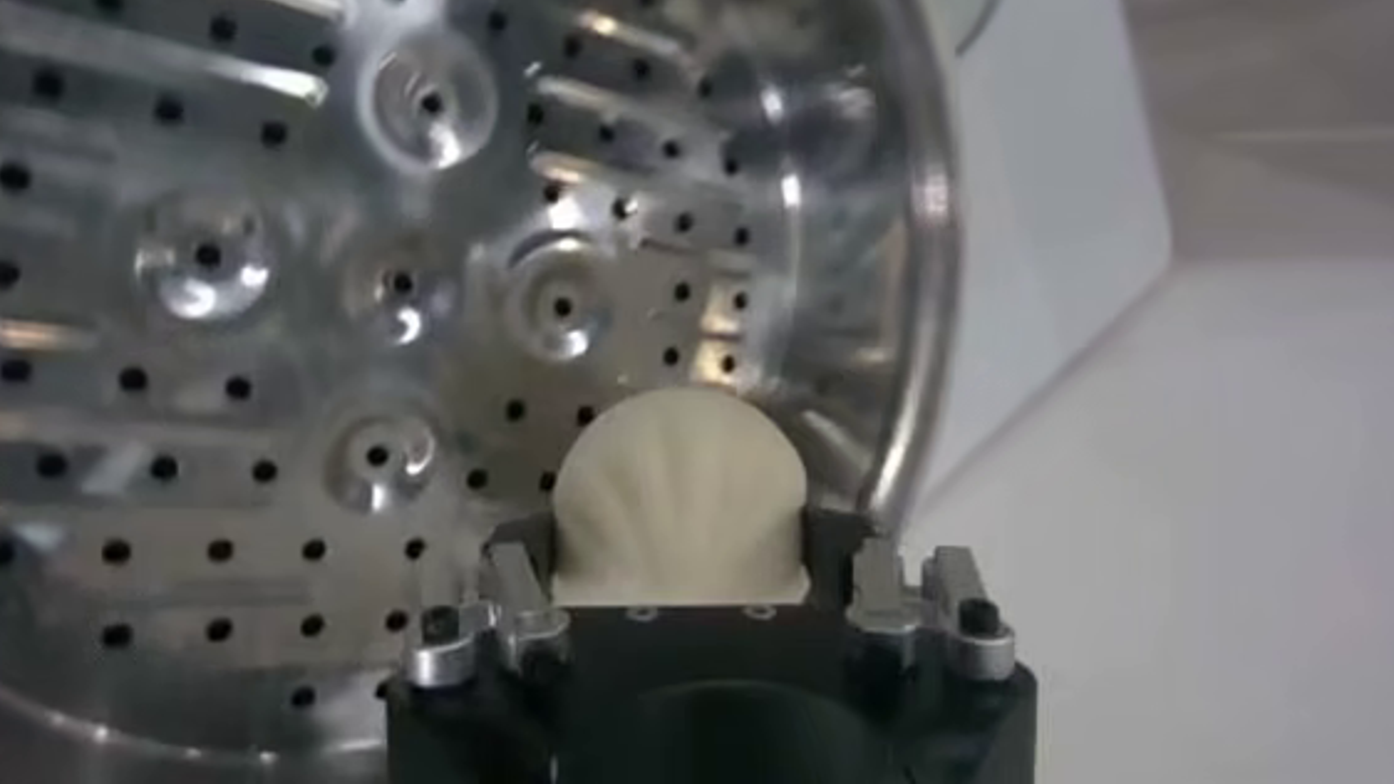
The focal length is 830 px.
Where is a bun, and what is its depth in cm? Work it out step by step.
Pixel: (675, 490)
Edges: (551, 497), (804, 497)
Span in pixels = 804 − 551 = 253 px
True span ≈ 7.0 cm
Depth = focal length × true span ÷ span in pixels = 830 × 7.0 ÷ 253 = 23.0 cm
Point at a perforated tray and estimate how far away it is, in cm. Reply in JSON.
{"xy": [219, 246], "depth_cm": 21.7}
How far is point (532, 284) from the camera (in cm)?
26.1
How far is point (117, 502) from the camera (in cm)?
21.4
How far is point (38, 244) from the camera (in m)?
0.198
